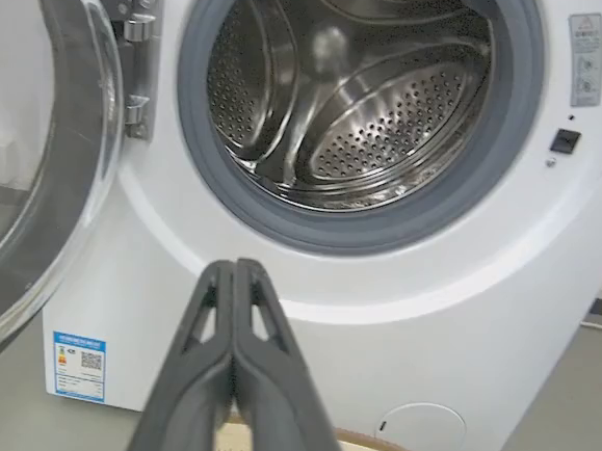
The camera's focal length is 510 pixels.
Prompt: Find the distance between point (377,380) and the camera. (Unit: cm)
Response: 61.8 cm

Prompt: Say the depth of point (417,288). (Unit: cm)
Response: 57.9 cm

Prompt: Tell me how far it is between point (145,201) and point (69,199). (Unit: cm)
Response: 19.5 cm

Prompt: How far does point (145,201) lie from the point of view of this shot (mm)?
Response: 532 mm

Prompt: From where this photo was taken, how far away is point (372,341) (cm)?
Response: 59.2 cm

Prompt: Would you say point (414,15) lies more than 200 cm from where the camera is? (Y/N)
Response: N

